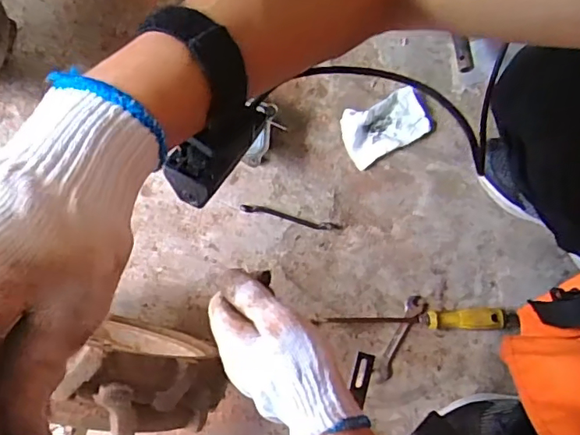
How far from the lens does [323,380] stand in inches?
15.48

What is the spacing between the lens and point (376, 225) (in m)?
0.850

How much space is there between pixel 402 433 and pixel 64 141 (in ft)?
2.317

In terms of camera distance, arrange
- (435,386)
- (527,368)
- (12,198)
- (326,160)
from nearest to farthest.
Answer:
1. (12,198)
2. (527,368)
3. (435,386)
4. (326,160)

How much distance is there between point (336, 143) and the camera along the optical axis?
2.941 feet

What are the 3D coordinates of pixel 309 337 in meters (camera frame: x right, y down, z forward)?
(0.015, 0.092, 0.403)

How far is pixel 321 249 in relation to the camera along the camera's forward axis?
844 millimetres

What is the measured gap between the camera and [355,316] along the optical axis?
0.822 metres

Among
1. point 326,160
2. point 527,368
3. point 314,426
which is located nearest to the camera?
point 314,426

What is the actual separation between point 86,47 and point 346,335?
71.0 cm

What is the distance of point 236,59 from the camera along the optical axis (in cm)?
26.4

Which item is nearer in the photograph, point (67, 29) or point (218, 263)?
point (218, 263)

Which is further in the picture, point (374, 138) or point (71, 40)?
point (71, 40)

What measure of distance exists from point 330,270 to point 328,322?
0.082 metres

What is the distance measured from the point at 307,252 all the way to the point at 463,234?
250 mm

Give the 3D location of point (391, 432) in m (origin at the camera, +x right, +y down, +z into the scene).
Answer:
(0.151, 0.318, 0.777)

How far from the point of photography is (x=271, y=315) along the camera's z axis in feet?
1.355

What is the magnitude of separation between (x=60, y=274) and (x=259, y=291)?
9.43 inches

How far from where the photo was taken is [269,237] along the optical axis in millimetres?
847

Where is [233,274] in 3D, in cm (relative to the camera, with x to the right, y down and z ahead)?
(-4.7, 4.7, 43.9)

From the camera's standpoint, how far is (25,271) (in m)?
0.193

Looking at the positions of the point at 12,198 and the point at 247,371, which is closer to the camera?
the point at 12,198

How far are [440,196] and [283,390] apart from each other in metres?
0.544
